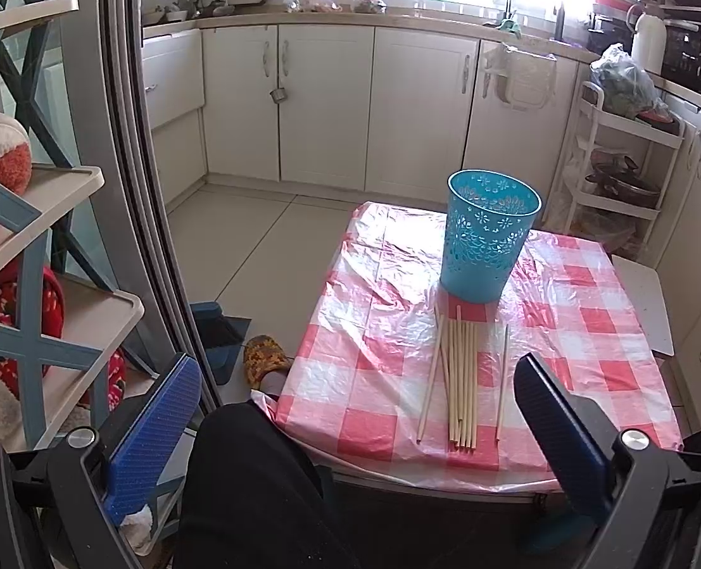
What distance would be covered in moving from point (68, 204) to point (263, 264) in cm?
105.2

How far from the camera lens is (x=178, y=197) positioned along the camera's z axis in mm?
1523

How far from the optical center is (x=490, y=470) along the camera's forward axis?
34.6 centimetres

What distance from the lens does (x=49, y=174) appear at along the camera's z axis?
28.7 centimetres

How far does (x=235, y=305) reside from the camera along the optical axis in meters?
1.15

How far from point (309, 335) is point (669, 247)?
1.25m

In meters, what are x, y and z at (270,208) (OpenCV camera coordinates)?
(-0.334, -0.314, 1.583)

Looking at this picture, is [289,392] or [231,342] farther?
[231,342]

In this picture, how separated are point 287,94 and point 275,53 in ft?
0.57

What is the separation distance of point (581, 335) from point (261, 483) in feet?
1.52

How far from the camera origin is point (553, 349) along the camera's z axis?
47.6 centimetres

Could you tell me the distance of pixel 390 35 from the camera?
1.15 m

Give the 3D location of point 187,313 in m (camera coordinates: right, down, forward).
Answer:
(-0.272, 0.053, 0.611)

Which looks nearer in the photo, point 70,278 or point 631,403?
point 631,403

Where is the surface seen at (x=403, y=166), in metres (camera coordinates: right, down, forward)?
(0.208, -0.457, 1.462)

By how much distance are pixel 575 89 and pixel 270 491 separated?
1.45m

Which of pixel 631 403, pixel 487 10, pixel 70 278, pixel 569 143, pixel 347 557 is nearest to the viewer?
pixel 347 557

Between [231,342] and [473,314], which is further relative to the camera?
[231,342]

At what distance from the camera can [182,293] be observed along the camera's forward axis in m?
0.59

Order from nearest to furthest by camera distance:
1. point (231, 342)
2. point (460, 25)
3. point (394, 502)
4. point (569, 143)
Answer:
point (394, 502) < point (231, 342) < point (460, 25) < point (569, 143)

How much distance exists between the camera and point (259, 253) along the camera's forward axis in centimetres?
134.9

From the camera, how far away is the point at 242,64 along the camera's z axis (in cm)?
131.7

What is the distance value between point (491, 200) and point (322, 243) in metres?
0.92
